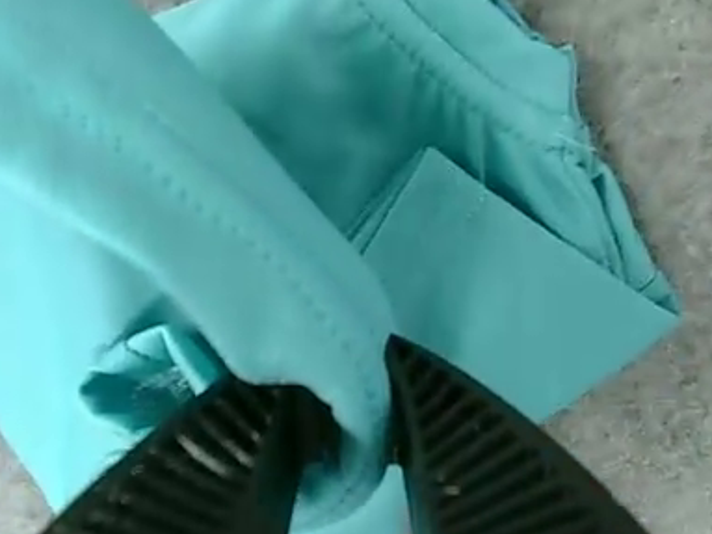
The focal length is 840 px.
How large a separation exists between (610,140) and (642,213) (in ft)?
0.067

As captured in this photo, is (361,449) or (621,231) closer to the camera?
(361,449)

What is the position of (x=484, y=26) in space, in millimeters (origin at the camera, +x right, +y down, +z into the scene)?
(28, -51, 178)

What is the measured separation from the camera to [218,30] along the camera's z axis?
181 mm

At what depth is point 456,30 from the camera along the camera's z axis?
0.582ft

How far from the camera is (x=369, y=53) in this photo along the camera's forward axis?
0.179 metres

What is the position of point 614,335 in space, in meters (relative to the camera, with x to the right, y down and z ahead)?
(0.060, 0.016, 0.196)

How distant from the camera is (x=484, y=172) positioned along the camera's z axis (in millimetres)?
189

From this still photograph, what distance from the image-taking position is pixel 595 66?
20.6 cm

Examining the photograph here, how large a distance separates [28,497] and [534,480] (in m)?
0.185

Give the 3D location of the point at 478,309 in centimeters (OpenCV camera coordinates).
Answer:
(2.7, 0.9, 18.6)

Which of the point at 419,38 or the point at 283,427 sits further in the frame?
the point at 419,38

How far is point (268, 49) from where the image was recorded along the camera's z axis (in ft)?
0.589

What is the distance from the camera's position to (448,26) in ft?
0.581

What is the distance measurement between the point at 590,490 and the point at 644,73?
0.468 ft

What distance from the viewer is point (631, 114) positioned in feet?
0.684

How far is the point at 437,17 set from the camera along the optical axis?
177 millimetres

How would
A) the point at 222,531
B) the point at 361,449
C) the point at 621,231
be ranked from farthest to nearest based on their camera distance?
the point at 621,231 > the point at 361,449 > the point at 222,531

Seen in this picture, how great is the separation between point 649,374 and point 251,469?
0.502 feet

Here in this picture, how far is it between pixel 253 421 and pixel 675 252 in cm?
14.6

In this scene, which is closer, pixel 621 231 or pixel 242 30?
pixel 242 30

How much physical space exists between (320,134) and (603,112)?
0.075m

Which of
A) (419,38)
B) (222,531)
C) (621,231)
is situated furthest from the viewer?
(621,231)
